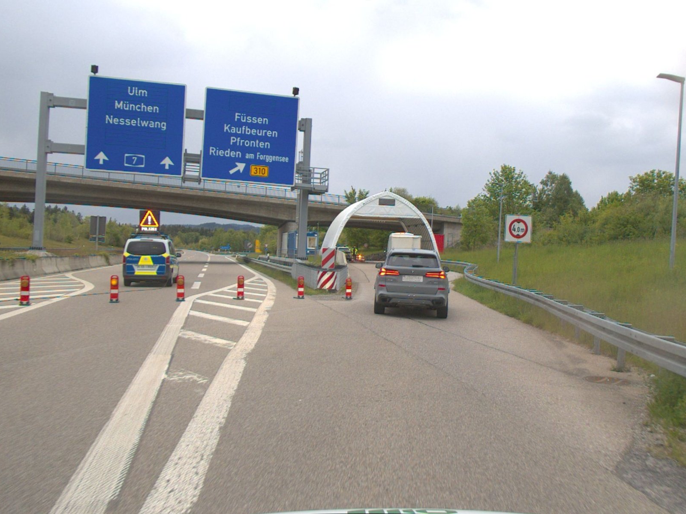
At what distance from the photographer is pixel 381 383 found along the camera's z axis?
26.7ft

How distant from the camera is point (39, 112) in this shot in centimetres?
3927

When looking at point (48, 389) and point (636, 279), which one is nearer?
point (48, 389)

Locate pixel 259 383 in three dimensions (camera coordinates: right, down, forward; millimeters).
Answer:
(-977, 1411, 8150)

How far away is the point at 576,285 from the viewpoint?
2379 centimetres

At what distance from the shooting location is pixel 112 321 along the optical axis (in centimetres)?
1483

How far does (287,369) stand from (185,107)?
108 ft

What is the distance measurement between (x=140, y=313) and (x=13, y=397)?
9.51m

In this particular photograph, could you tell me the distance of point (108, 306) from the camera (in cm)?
1832

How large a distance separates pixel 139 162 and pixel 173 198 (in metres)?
37.5

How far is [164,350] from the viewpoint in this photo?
10.7 m

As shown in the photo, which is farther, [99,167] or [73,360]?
[99,167]

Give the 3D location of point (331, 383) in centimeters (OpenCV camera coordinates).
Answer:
(-14, 142, 822)

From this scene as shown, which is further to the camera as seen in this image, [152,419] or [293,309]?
[293,309]

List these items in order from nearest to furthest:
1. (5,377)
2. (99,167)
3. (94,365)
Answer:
1. (5,377)
2. (94,365)
3. (99,167)

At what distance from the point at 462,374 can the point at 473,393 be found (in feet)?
4.99

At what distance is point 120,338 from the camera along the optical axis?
12.0 m

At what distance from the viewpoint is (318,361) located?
32.0 ft

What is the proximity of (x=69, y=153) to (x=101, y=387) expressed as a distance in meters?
35.2

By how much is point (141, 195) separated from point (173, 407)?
70431mm

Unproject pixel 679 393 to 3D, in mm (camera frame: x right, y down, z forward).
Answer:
(3510, 1364, 7119)

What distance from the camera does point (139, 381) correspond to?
8086 millimetres

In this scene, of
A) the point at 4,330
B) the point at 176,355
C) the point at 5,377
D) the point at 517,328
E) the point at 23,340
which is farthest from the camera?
the point at 517,328
